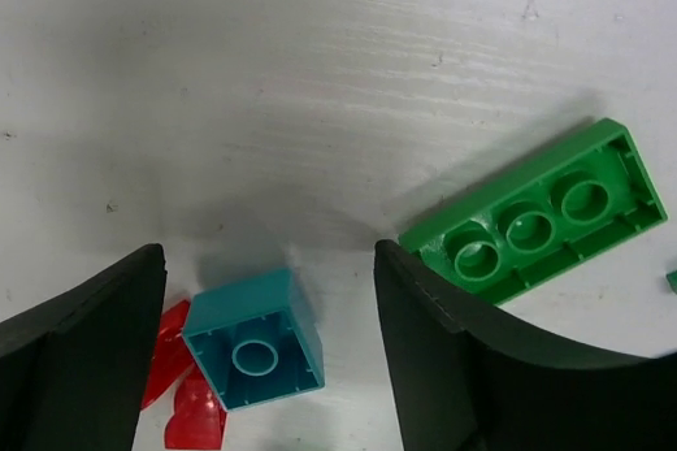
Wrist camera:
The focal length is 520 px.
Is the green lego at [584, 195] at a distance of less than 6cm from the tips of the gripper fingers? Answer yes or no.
no
